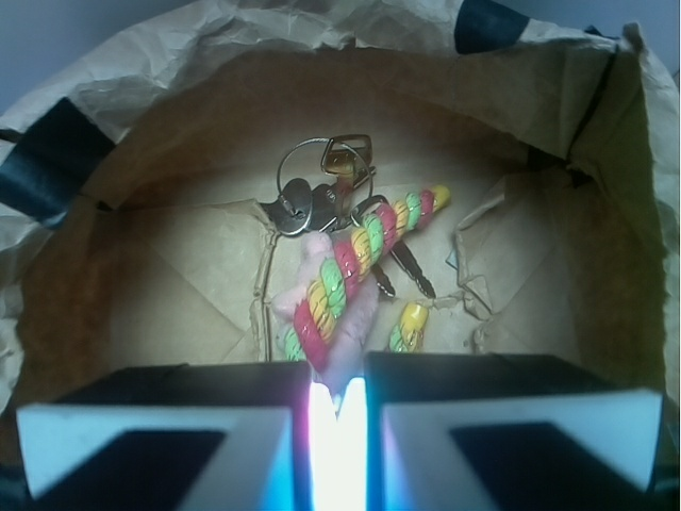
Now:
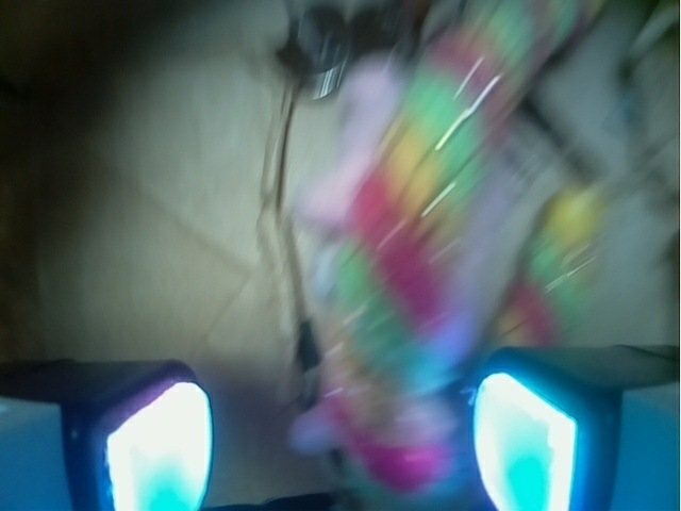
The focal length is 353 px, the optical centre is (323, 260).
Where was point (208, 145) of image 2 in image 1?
[226, 259]
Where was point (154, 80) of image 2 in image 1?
[197, 217]
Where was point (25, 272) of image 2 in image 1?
[101, 321]
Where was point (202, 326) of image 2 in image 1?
[213, 362]
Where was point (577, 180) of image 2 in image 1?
[422, 295]
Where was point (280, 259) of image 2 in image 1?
[261, 327]
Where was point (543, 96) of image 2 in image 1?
[408, 249]
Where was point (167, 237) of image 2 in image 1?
[197, 309]
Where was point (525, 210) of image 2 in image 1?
[394, 309]
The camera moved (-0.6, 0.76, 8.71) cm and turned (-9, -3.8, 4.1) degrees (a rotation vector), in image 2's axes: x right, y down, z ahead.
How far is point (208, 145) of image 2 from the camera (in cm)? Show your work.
Same point in image 1: (226, 259)
Lens distortion: small
With the camera's turn undone = (226, 259) rotated by (9, 3.8, -4.1) degrees = (248, 210)
Disparity in y = 210 − 145 = 65 px
Pixels from centre = 210 − 260 = -50 px
Depth = (focal length × move down − pixels from centre × move ahead) / disparity = (353 × 0.76 − (-50) × 8.71) / 65 = (268.28 − (-435.5)) / 65 = 703.78 / 65 = 10.8 cm
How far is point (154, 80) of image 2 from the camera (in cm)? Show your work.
Same point in image 1: (197, 217)
Lens distortion: too large to triangulate
Depth by eye ≈ 11.1 cm
